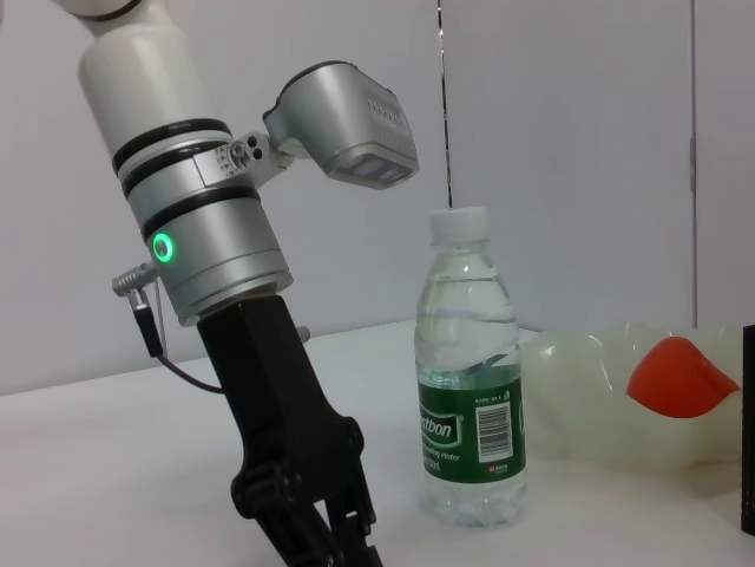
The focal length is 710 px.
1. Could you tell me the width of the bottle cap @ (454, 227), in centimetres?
1.9 centimetres
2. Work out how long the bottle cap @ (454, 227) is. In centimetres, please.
3.2 centimetres
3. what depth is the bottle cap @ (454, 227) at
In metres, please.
0.391 metres
